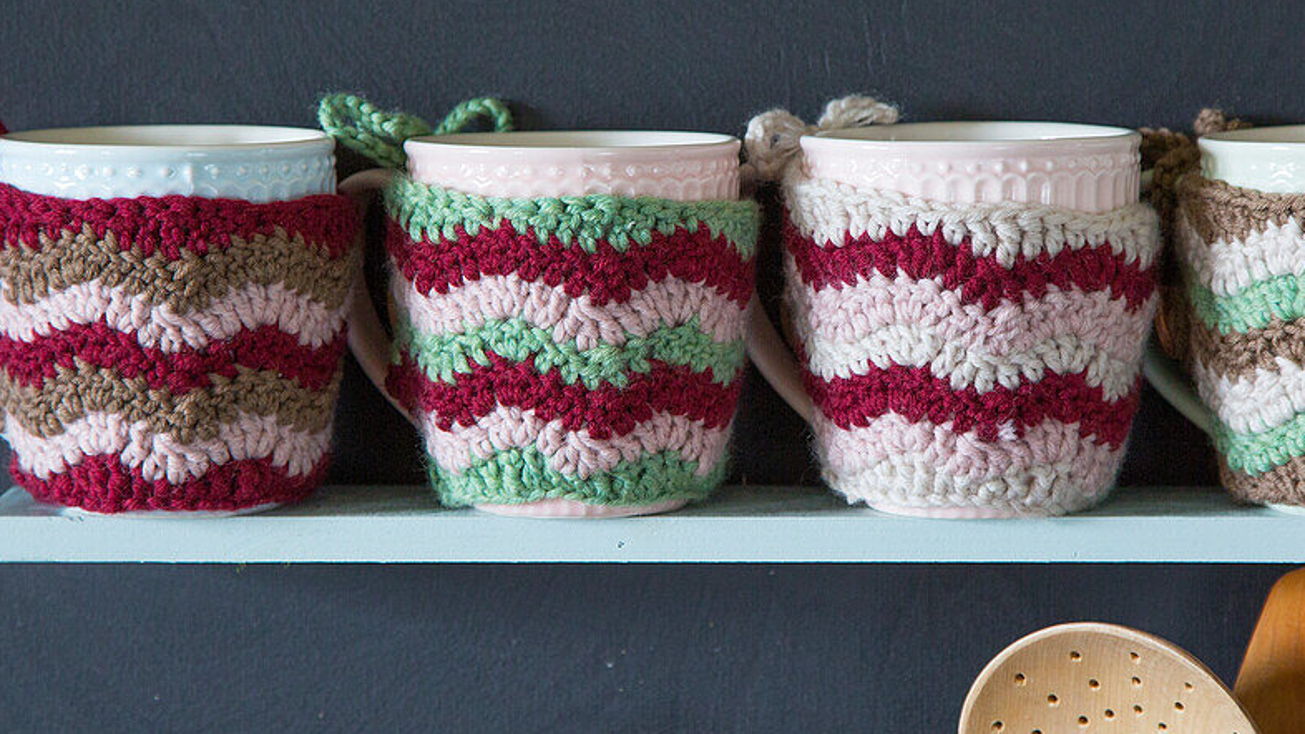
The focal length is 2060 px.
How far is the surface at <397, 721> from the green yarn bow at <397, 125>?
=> approx. 18.9 cm
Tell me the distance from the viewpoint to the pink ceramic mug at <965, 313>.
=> approx. 51.1 cm
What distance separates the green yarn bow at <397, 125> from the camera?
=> approx. 56.3 cm
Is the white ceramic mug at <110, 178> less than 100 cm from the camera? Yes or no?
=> yes
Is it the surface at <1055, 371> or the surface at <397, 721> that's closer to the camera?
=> the surface at <1055, 371>
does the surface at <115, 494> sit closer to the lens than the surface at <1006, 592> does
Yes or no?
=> yes
